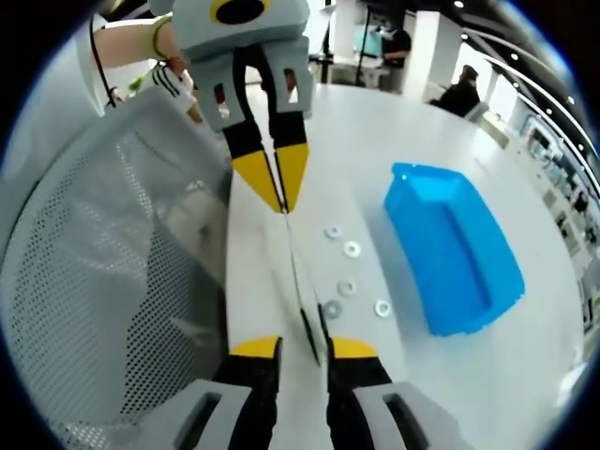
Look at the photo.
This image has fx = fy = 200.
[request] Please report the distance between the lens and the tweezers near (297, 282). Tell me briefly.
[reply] Roughly 6.3 in.
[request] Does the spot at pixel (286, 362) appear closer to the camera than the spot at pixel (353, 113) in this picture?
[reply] yes
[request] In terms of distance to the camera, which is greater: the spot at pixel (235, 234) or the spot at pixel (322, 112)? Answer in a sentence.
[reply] The spot at pixel (322, 112), it's more distant.
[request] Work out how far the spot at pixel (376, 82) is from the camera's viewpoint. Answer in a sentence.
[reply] The depth is 67.3 in.
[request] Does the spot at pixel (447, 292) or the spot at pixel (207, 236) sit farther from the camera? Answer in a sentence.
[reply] I'd go with the spot at pixel (207, 236).
